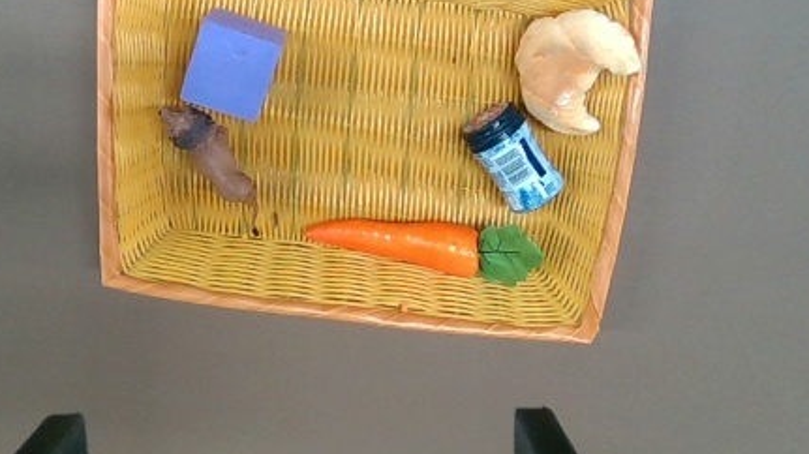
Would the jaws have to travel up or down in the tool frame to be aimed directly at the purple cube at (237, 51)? up
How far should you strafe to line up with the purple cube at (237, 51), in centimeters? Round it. left: 7
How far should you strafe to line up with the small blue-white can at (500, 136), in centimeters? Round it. right: 13
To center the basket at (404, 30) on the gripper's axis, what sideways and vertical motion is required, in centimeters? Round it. right: 6, up: 11
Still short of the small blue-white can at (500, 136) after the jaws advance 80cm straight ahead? no
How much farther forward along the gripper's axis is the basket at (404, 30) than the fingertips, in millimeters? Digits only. 428
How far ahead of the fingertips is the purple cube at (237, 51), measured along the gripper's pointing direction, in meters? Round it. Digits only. 0.37
